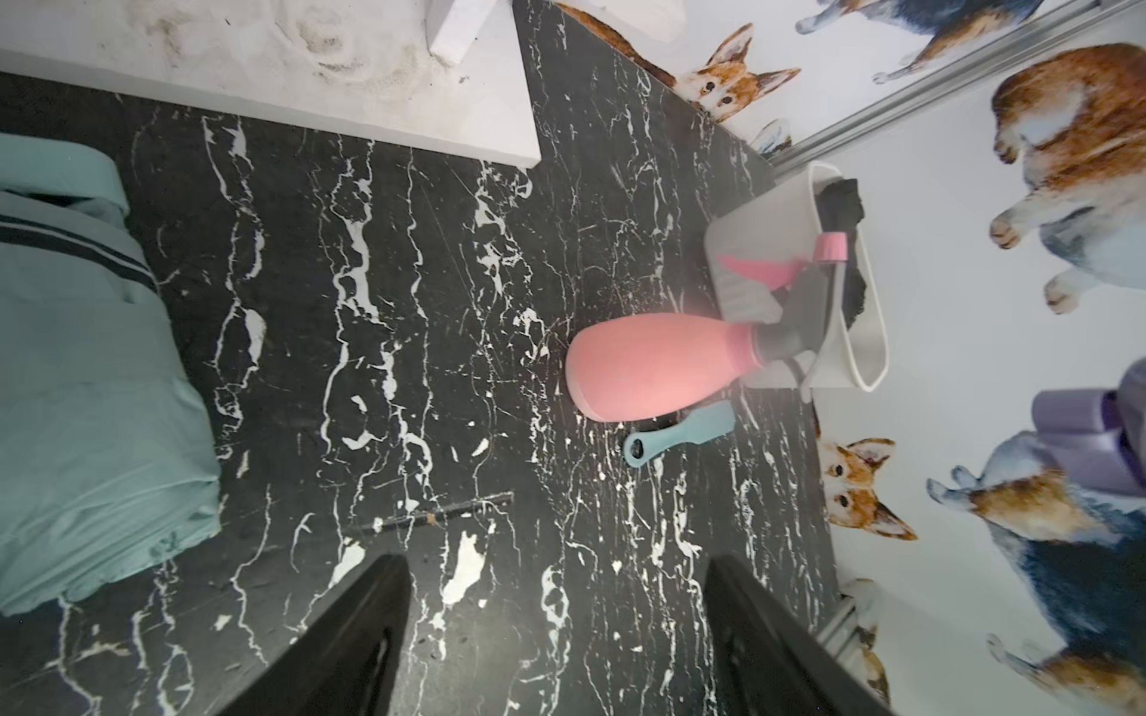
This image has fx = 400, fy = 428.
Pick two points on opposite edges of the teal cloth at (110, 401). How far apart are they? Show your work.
Real size ≈ 16.3 cm
Edges: (110, 158), (110, 583)
Size in pixels = 583 - 158 = 425 px
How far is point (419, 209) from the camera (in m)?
0.281
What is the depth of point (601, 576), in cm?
33.4
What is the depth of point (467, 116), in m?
0.300
